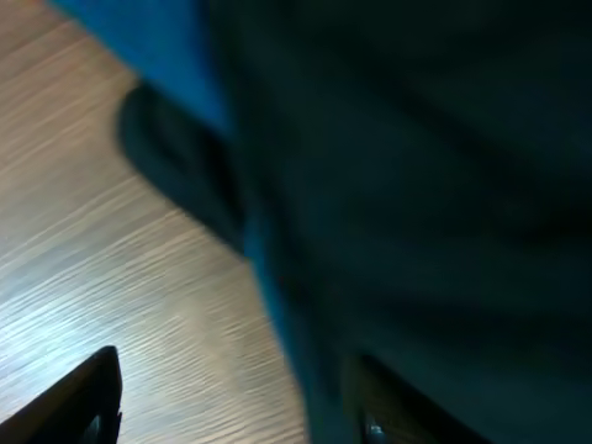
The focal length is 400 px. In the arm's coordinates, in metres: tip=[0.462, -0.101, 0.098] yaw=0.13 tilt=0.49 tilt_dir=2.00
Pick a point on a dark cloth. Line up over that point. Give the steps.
Dark cloth: pixel (442, 185)
Going straight down, the gripper lands at: (268, 310)
Offset right in the picture: about 0.067 m
Offset up in the picture: about 0.050 m
Picture right, in the arm's axes = (cos(yaw), sin(yaw)) = (cos(0.13), sin(0.13)) = (0.992, 0.130)
Picture up, in the arm's axes = (-sin(yaw), cos(yaw)) = (-0.130, 0.992)
Move = offset right * picture right + offset up * picture up = 0.067 * (0.992, 0.130) + 0.050 * (-0.130, 0.992) = (0.060, 0.058) m
Goal = tip + move = (0.462, -0.101) + (0.060, 0.058) = (0.522, -0.043) m
Distance to move = sqrt(0.060^2 + 0.058^2) = 0.083 m
Lined up before the move (within 0.02 m)? 0.083 >= 0.02, so no
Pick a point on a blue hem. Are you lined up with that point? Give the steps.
Blue hem: pixel (158, 49)
Going straight down, the gripper lands at: (268, 310)
Offset right in the picture: about -0.050 m
Offset up in the picture: about 0.116 m
Picture right, in the arm's axes = (cos(yaw), sin(yaw)) = (cos(0.13), sin(0.13)) = (0.992, 0.130)
Picture up, in the arm's axes = (-sin(yaw), cos(yaw)) = (-0.130, 0.992)
Move = offset right * picture right + offset up * picture up = -0.050 * (0.992, 0.130) + 0.116 * (-0.130, 0.992) = (-0.065, 0.109) m
Goal = tip + move = (0.462, -0.101) + (-0.065, 0.109) = (0.397, 0.008) m
Distance to move = sqrt((-0.065)^2 + 0.109^2) = 0.127 m
Lined up (within 0.02 m)? 0.127 >= 0.02, so no
